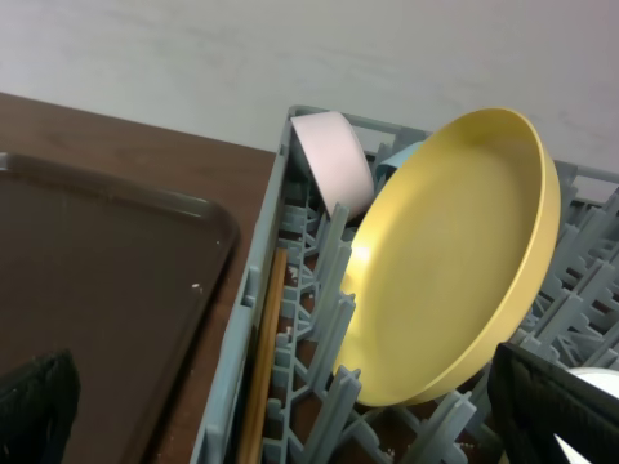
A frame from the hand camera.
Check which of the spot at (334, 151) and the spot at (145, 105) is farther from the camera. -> The spot at (145, 105)
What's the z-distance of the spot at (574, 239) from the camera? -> 48.3cm
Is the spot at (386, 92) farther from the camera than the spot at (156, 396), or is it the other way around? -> The spot at (386, 92)
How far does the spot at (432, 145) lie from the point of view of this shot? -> 30.2cm
